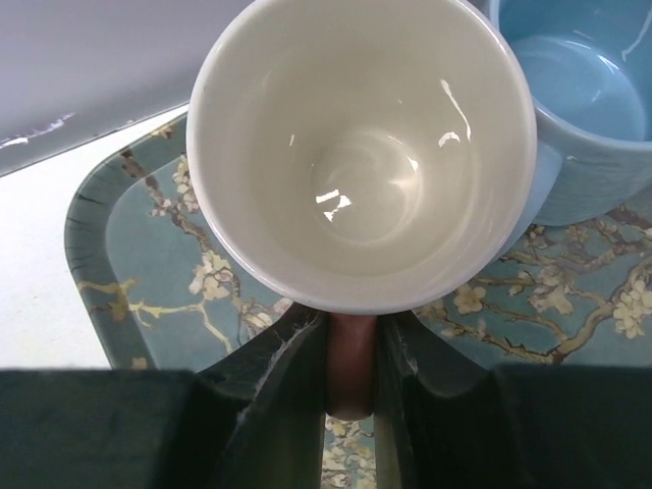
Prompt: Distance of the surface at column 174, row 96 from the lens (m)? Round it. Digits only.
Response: 0.25

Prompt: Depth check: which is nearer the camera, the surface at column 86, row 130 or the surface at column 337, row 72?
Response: surface at column 337, row 72

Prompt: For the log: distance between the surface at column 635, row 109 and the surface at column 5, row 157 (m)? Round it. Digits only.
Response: 0.34

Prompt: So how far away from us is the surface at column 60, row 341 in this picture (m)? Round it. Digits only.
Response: 0.24

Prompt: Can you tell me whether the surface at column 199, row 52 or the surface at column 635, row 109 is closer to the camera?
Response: surface at column 635, row 109

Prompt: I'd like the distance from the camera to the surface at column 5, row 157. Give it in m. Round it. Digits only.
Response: 0.26

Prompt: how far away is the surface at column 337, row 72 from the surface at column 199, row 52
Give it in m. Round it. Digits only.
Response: 0.15

